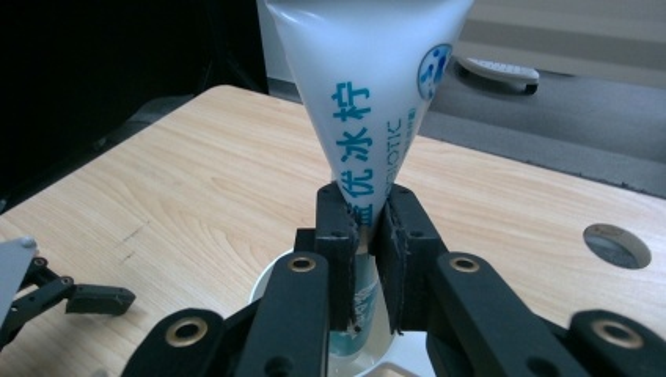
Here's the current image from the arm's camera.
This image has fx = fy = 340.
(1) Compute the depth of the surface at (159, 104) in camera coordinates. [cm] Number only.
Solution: 161.6
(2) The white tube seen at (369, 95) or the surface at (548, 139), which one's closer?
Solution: white tube seen at (369, 95)
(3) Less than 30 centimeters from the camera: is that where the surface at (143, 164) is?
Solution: No.
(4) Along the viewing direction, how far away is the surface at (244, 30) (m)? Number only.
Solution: 1.391
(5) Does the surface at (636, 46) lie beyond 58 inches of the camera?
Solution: No.
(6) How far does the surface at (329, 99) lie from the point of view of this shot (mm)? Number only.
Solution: 64
